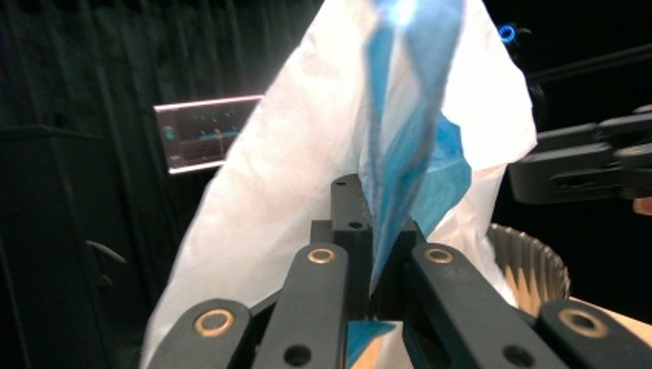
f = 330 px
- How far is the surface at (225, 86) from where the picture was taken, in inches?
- Approximately 78 in
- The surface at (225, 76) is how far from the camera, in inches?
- Approximately 78 in
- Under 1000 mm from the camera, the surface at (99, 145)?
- No
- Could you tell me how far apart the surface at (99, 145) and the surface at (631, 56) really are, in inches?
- Approximately 83 in
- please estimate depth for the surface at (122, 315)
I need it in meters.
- Approximately 1.47 m
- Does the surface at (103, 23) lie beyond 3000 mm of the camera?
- No
